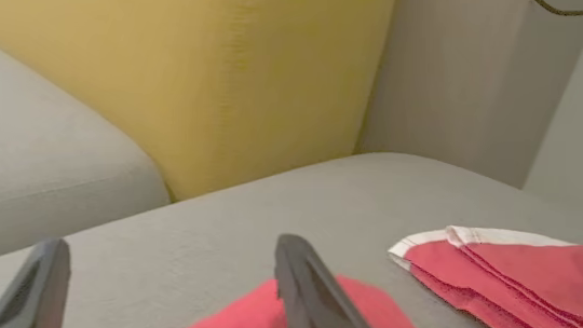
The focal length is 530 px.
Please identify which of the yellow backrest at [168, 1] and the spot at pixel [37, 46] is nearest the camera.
The yellow backrest at [168, 1].
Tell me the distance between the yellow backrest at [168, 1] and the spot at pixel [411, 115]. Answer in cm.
35.0 cm.
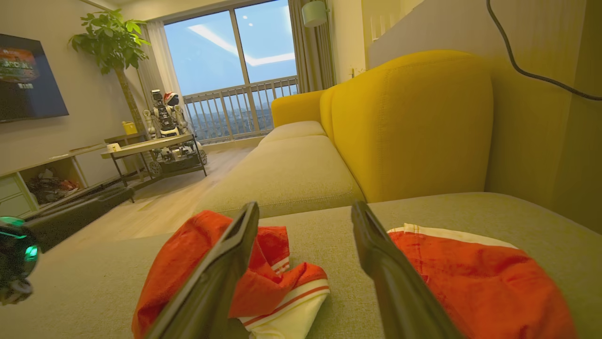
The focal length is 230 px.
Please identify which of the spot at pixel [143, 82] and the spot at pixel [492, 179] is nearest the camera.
The spot at pixel [492, 179].
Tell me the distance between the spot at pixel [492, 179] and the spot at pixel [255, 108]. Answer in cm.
330.7 cm.
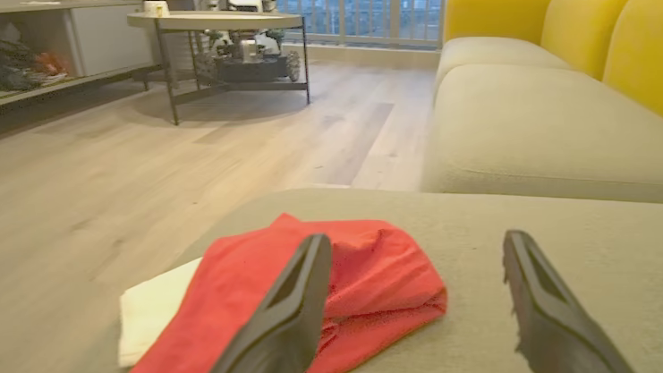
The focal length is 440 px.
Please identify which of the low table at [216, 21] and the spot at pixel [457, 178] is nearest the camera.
The spot at pixel [457, 178].
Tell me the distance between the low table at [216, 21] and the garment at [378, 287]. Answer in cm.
182.7 cm.
